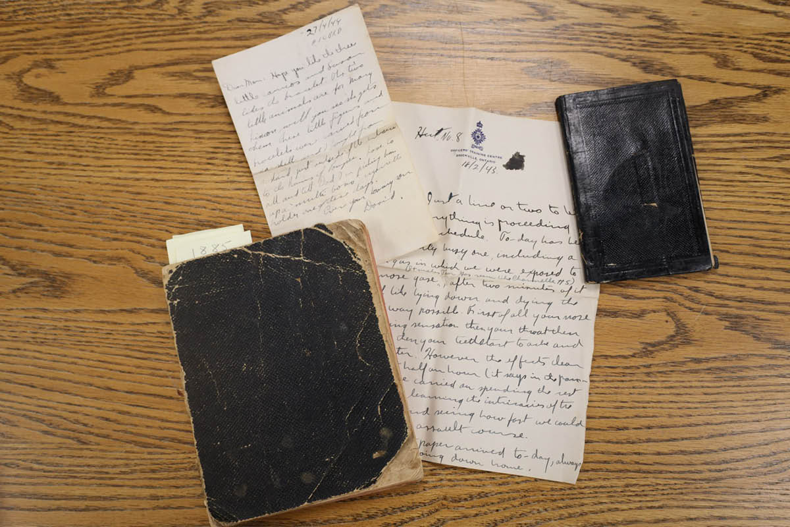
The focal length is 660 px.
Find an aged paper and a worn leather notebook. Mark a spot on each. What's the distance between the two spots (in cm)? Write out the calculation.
Aged paper: pixel (493, 298), depth ≈ 47.0 cm
Worn leather notebook: pixel (633, 182), depth ≈ 46.0 cm
Difference across the image ≈ 12.5 cm
Depth difference = 47.0 - 46.0 = 1.0 cm
Straight-line distance = √(difference across the image² + depth difference²) = √(12.5² + 1.0²) = 12.5 cm
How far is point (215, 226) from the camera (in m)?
0.471
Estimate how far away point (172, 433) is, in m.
0.465
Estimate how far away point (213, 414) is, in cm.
44.3
